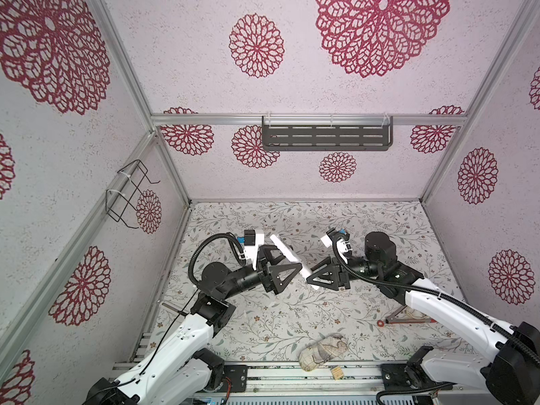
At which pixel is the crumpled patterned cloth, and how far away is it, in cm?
(329, 347), 77.8 cm
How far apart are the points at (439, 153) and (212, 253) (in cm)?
106.1
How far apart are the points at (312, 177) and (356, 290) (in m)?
0.55
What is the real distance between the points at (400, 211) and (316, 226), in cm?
41.4
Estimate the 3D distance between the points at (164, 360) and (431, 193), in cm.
124.1
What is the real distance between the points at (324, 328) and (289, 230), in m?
0.45
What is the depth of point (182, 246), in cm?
107.9
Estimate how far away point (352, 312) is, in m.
0.89
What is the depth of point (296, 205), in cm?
122.4
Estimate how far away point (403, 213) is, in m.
1.19
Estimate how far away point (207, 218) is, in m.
1.17
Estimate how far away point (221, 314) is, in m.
0.57
